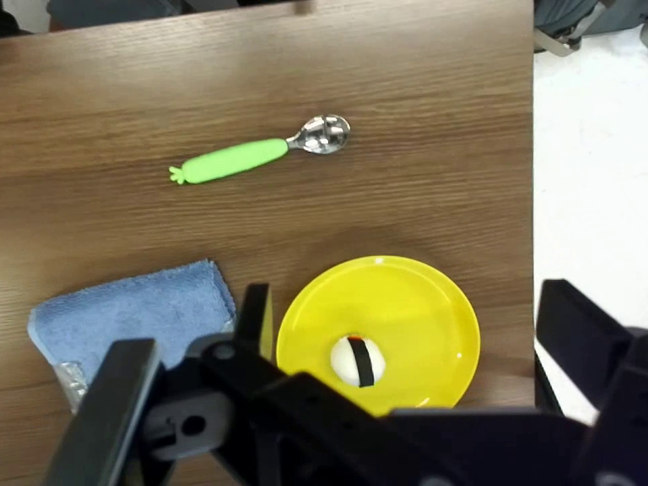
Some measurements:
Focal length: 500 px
In this picture, how far from the camera is the point at 371,202?

16.9 inches

The point at 261,67: less than 9.1 inches from camera? (Y/N)

N

Please tell me the depth of the point at 190,381 as seen from the camera.

4.4 inches

